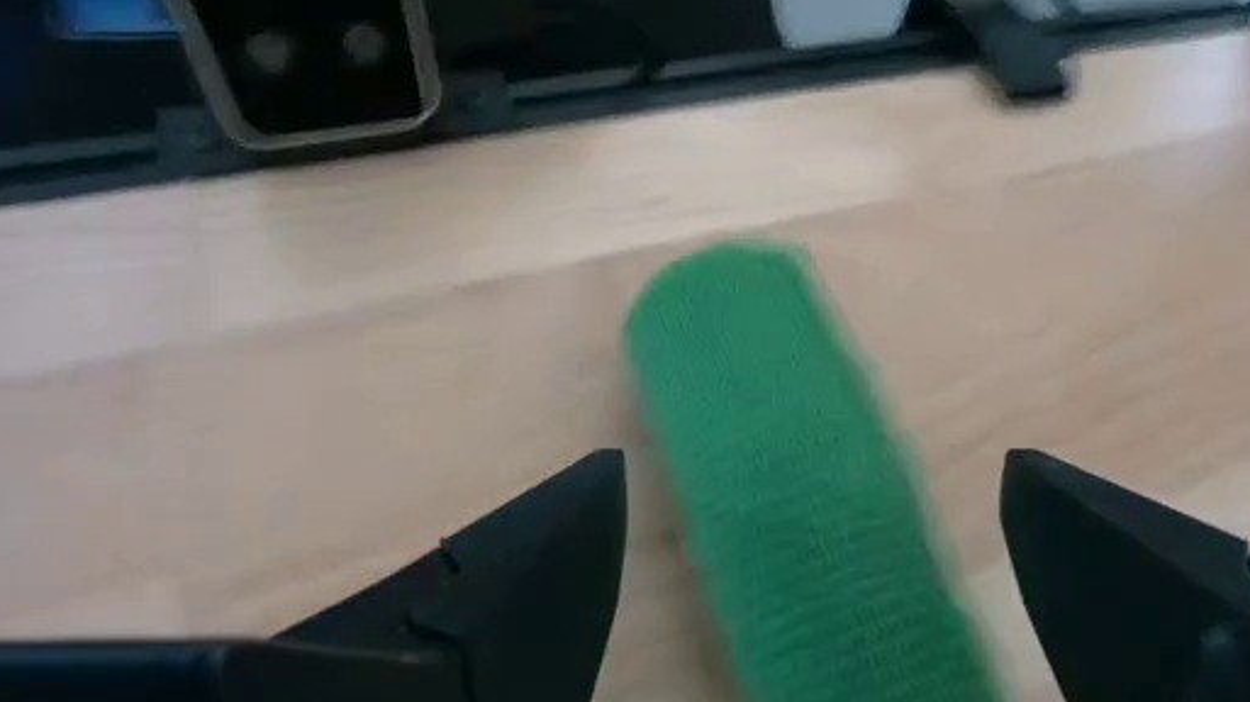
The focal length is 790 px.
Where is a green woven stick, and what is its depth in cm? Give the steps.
Pixel: (846, 630)
Opposite edges: (703, 578), (914, 494)
Apparent size = √((914 − 703)² + (578 − 494)²) = 227 px
True size ≈ 3.6 cm
Depth = focal length × true size / apparent size = 790 × 3.6 / 227 = 12.5 cm
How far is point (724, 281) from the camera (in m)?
0.144
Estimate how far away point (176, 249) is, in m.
0.171
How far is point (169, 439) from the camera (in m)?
0.148
